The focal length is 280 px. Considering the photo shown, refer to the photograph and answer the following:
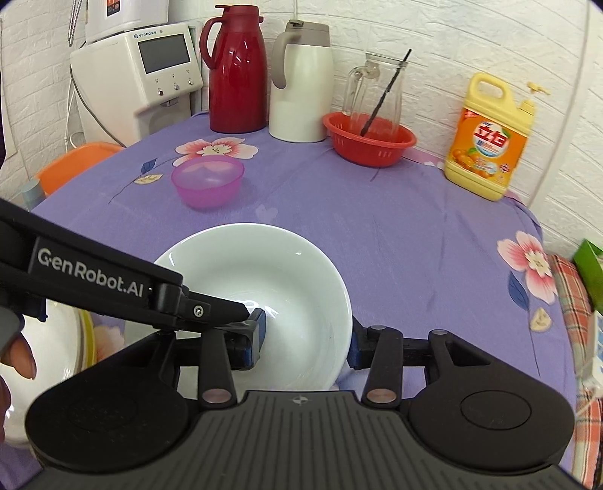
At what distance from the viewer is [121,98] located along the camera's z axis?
1.832ft

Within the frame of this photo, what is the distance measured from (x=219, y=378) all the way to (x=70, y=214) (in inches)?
17.60

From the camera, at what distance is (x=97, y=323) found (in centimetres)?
21.9

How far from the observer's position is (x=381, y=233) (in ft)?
1.18

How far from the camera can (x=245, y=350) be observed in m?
0.09

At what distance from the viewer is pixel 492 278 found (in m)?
0.31

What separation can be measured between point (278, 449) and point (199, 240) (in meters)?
0.12

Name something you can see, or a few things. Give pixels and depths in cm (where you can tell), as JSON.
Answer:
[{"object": "red flask", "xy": [237, 72], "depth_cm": 50.3}, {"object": "glass jug", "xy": [377, 91]}, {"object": "yellow detergent bottle", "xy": [486, 143], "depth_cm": 41.5}, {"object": "water dispenser", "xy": [136, 75]}, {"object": "white flask", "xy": [302, 83], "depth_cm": 47.0}, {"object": "red basket", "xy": [369, 140], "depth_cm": 44.3}]

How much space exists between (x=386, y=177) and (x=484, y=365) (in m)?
0.45

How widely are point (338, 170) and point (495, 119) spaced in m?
0.32

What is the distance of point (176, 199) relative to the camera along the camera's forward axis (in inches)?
14.75

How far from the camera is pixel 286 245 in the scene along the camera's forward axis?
0.459ft

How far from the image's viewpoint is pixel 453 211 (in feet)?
1.38

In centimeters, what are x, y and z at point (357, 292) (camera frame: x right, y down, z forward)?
(5.8, 4.8, 28.3)

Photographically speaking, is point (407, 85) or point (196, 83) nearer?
point (407, 85)

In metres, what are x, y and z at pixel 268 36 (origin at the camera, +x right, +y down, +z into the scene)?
(-0.083, -0.521, 0.557)

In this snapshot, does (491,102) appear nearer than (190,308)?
No

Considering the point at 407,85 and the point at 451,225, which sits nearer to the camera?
the point at 451,225
